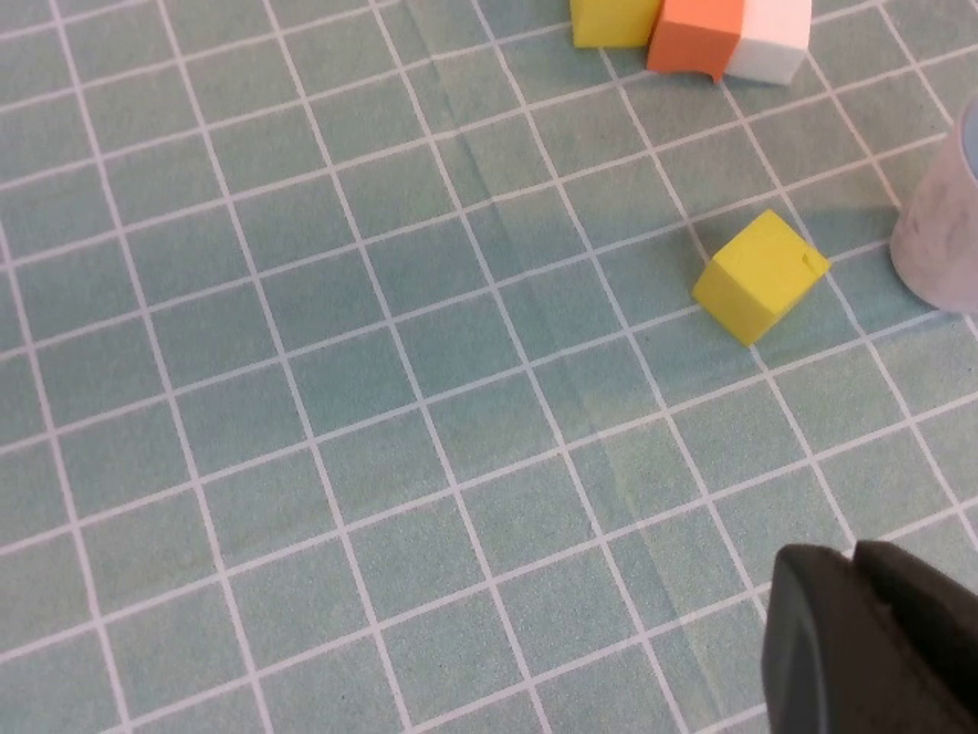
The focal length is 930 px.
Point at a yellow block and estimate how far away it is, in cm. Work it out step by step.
Position in the image: (766, 268)
Edges: (716, 319), (798, 237)
Span in pixels = sqrt((798 - 716)^2 + (319 - 237)^2) = 116 px
Actual span ≈ 4.7 cm
Distance = focal length * actual span / span in pixels = 930 * 4.7 / 116 = 37.7 cm
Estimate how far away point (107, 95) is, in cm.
44.0
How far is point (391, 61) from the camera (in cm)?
45.4
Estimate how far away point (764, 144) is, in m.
0.441
